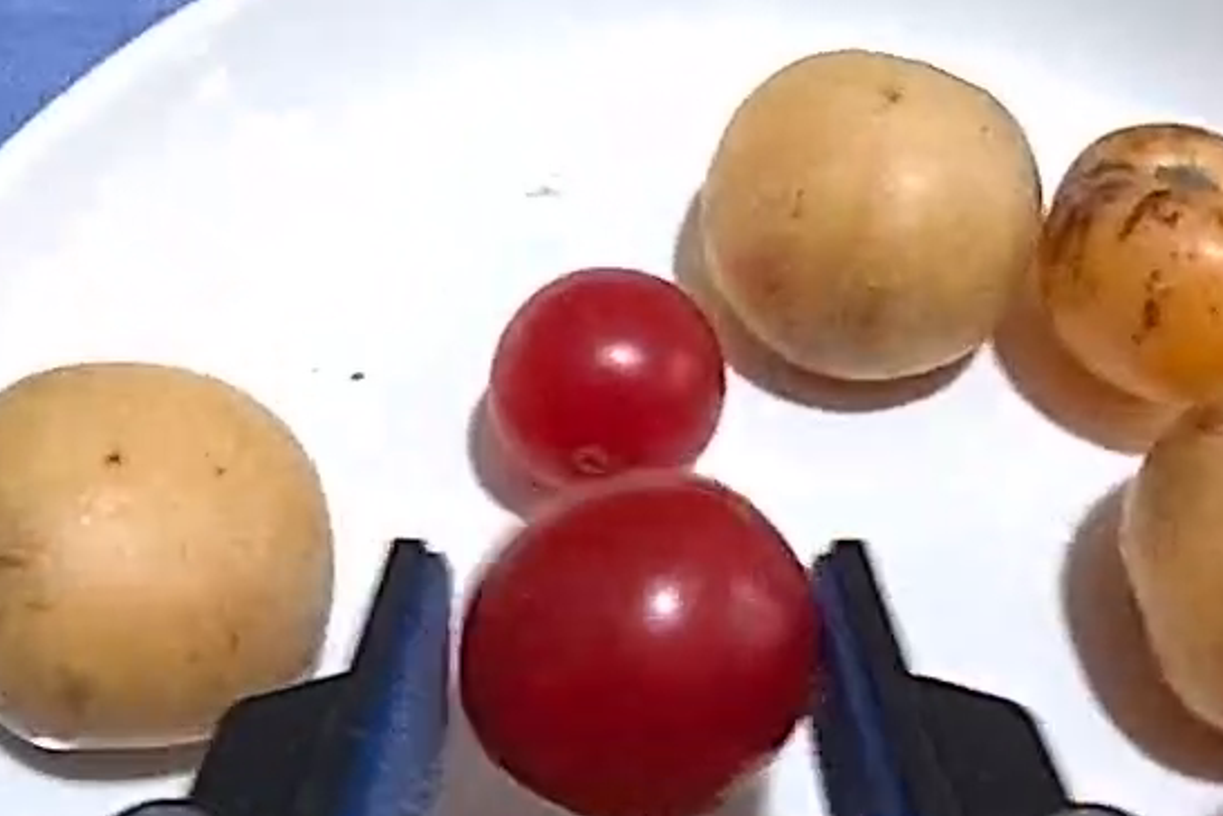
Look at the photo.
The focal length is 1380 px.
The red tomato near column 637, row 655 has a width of 0.029 m.
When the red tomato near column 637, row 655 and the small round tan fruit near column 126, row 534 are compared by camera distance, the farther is the small round tan fruit.
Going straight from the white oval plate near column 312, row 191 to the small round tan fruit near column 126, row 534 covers 0.066 m.
